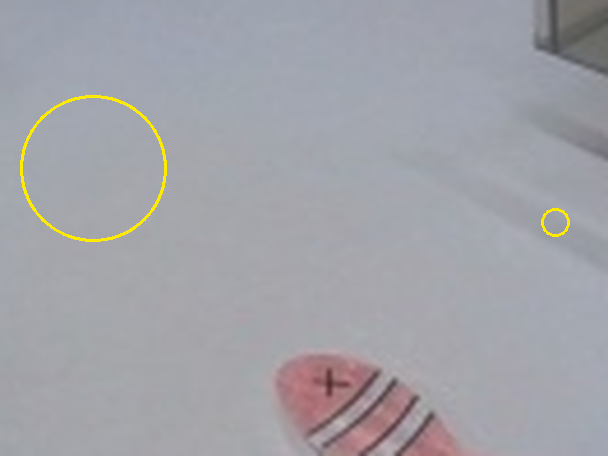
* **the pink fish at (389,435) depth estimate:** 19.0 cm
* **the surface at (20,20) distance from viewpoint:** 40.3 cm
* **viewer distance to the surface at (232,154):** 29.6 cm
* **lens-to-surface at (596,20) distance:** 23.7 cm
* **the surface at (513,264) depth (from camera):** 23.8 cm
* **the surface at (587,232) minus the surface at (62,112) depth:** -8.5 cm
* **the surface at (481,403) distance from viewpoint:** 20.0 cm
